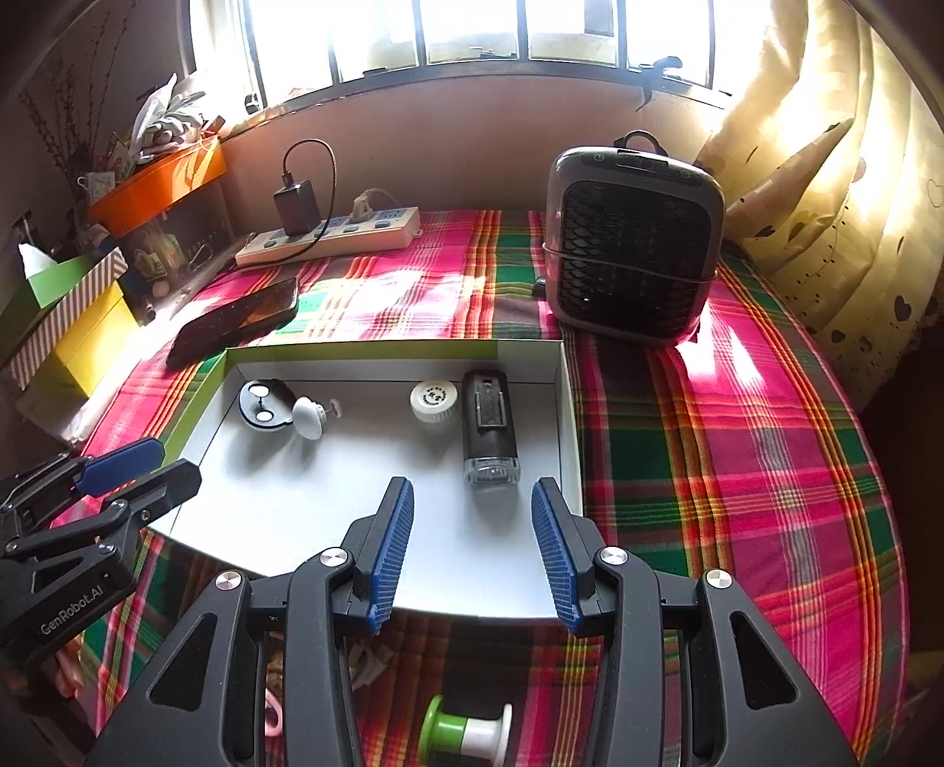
What distance separates the small heater at pixel (634,225) from the white bottle cap at pixel (434,400)?
Answer: 15.7 centimetres
Measure the width of the white bottle cap at pixel (434,400) from the image.
Answer: 2.6 centimetres
